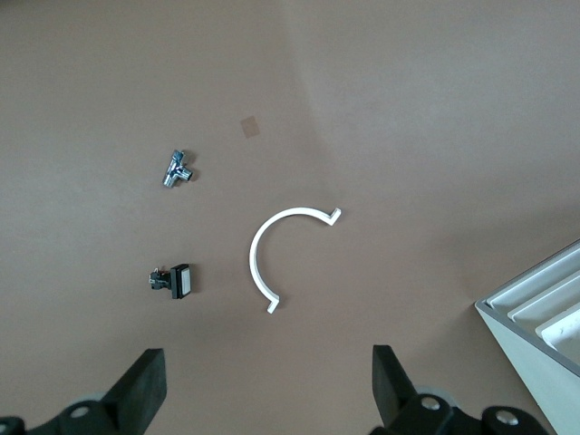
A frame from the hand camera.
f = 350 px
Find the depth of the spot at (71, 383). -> approx. 60.0 centimetres
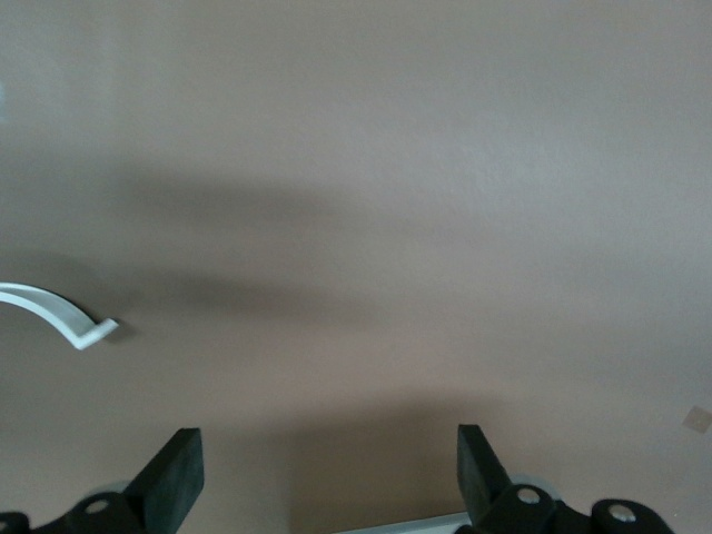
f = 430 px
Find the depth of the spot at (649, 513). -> approx. 9.4 centimetres
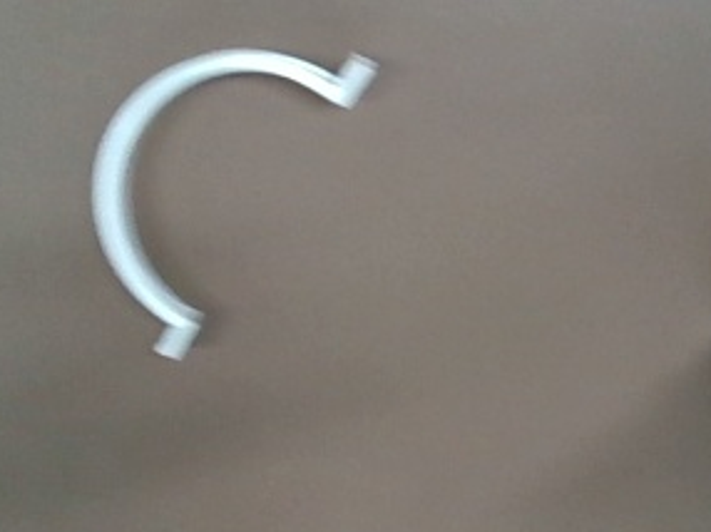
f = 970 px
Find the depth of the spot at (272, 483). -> approx. 59.5 centimetres
